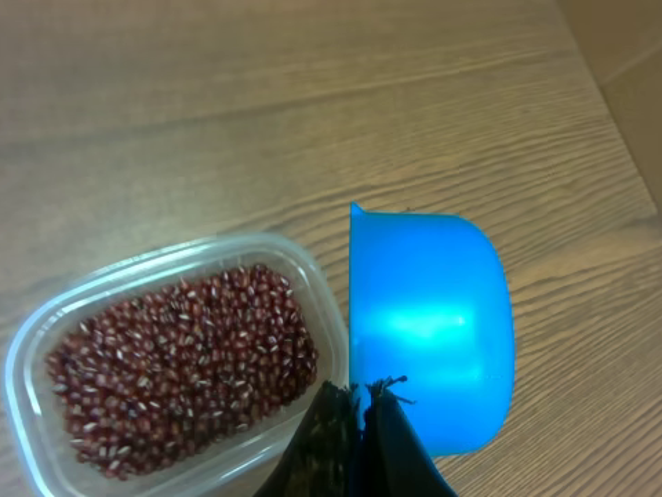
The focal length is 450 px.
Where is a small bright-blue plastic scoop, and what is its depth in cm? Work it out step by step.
Pixel: (430, 309)
Opposite edges: (350, 329), (512, 329)
Size in the image = 512 - 350 = 162 px
Real size ≈ 4.4 cm
Distance = focal length * real size / size in the image = 450 * 4.4 / 162 = 12.2 cm
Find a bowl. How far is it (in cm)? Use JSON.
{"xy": [192, 260], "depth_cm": 23.9}
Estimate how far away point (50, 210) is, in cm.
27.9
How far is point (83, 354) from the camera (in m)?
0.228
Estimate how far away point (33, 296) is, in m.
0.265
